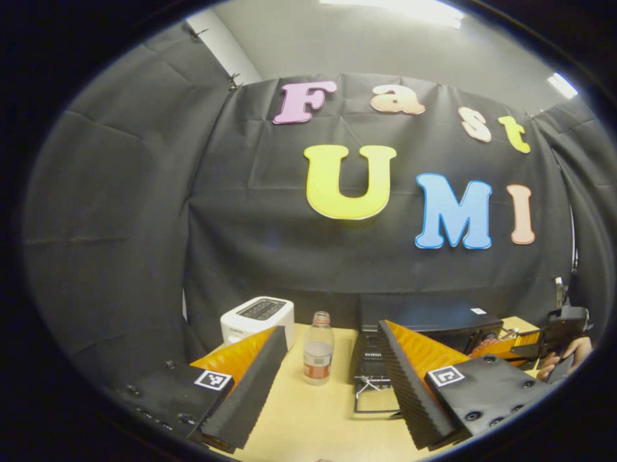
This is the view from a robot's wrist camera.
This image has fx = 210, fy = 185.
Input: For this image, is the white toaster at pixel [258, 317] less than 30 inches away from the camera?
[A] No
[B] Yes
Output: [B]
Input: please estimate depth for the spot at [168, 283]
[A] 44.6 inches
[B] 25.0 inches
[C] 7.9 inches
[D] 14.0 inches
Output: [B]
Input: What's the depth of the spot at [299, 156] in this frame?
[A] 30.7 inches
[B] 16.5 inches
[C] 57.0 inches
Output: [A]
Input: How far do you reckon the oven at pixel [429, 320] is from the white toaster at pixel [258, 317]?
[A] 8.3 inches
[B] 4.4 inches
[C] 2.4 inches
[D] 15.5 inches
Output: [D]
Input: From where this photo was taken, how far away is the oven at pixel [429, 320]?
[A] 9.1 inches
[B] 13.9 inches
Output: [B]
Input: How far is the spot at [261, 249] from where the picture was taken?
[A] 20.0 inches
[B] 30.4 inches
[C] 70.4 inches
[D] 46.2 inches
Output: [B]
